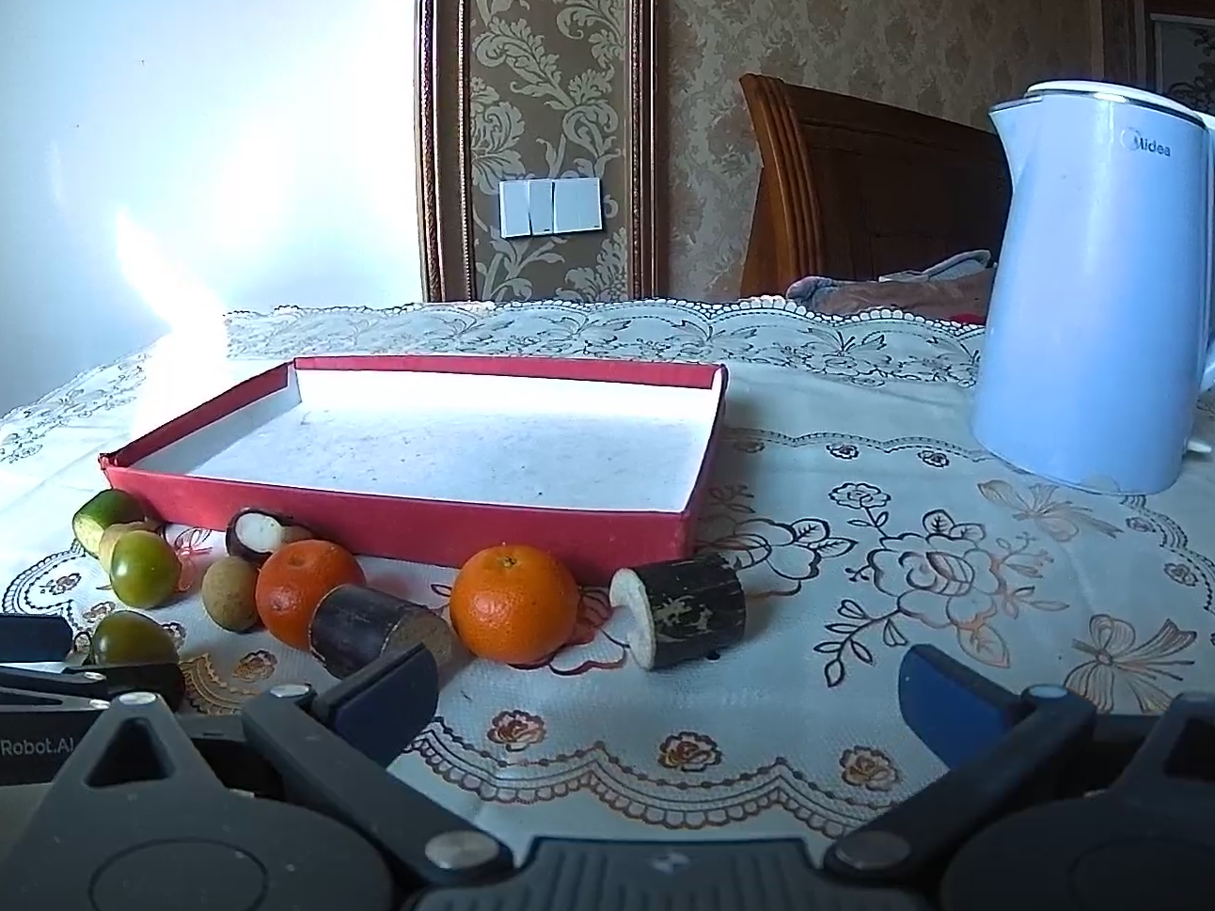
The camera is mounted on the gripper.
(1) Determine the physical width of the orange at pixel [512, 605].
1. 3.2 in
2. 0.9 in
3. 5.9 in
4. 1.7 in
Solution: 4.
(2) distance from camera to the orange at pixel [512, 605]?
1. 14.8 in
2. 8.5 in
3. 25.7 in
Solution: 2.
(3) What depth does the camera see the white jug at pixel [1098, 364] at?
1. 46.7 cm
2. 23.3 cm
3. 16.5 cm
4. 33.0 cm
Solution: 4.
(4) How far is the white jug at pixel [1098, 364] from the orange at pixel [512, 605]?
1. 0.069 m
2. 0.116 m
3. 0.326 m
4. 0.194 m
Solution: 3.
